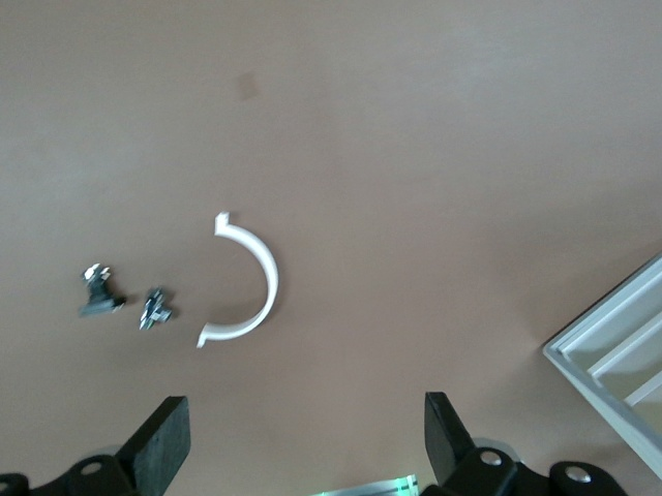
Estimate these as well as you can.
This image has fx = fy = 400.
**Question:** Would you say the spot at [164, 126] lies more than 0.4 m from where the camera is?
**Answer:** yes

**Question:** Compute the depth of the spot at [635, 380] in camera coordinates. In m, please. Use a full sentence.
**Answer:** In camera coordinates, the spot at [635, 380] has a depth of 0.493 m.

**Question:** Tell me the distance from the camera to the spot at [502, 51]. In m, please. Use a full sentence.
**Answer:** Looking through the camera, the spot at [502, 51] is about 0.500 m away.

